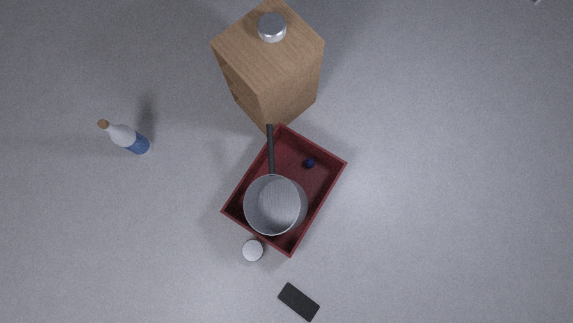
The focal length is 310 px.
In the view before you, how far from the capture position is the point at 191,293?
3.817 feet

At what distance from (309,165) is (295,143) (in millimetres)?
120

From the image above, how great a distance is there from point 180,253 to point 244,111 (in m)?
0.626

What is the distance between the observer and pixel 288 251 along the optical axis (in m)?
1.187

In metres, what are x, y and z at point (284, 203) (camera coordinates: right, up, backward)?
(-0.006, -0.151, -1.118)

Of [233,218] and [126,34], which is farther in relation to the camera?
[126,34]

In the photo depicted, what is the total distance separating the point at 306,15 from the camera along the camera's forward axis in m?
1.432

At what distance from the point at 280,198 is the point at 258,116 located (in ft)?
1.041

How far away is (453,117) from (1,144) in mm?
1917

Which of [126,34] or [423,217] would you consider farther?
[126,34]

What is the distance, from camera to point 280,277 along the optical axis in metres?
1.169

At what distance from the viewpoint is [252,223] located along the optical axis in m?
1.041

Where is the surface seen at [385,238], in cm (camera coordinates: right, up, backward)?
(38.3, -29.4, -119.3)

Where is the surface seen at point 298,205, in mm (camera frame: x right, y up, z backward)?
(42, -156, -1102)

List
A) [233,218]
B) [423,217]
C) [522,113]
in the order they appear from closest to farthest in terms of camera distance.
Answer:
[233,218] < [423,217] < [522,113]

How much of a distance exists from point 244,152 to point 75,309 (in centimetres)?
86.4

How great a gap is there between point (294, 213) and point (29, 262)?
3.453 feet

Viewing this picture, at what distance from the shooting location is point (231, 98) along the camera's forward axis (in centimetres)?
134.5

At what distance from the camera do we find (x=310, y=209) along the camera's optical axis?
122.2cm

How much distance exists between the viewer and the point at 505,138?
127.3 centimetres

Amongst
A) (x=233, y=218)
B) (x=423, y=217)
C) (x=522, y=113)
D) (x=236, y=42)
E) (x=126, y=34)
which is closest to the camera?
(x=236, y=42)

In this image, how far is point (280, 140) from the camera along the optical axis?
1.292m

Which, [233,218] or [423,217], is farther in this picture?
[423,217]
